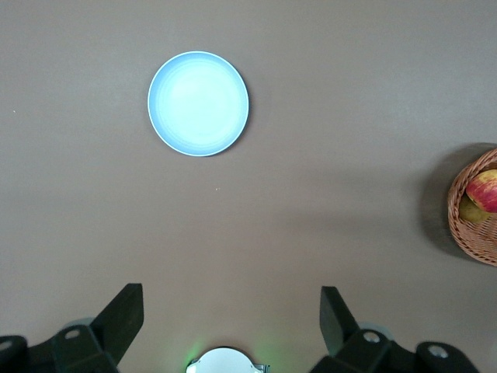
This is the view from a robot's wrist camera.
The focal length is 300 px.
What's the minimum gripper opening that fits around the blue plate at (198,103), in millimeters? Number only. 196
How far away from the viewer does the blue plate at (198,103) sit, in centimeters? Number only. 59.8
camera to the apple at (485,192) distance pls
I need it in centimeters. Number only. 51.4
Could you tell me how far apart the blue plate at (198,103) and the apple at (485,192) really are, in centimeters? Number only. 54.5
